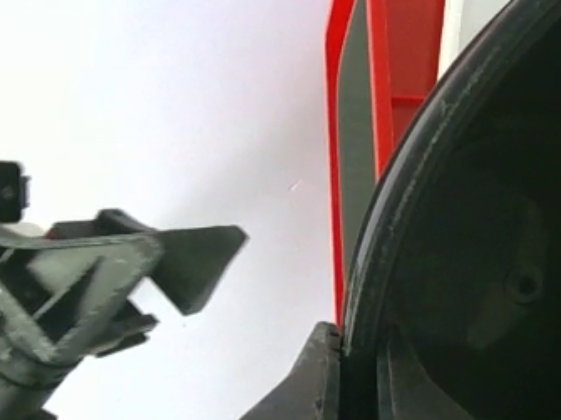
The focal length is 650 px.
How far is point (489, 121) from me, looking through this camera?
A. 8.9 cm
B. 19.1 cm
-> B
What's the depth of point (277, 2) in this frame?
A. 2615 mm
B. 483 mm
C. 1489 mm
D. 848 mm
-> D
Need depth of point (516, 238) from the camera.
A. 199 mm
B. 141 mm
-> A
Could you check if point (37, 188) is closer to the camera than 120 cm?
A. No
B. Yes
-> B
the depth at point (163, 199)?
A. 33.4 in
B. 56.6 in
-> A
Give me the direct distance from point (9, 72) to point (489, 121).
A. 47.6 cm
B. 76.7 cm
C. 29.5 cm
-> B
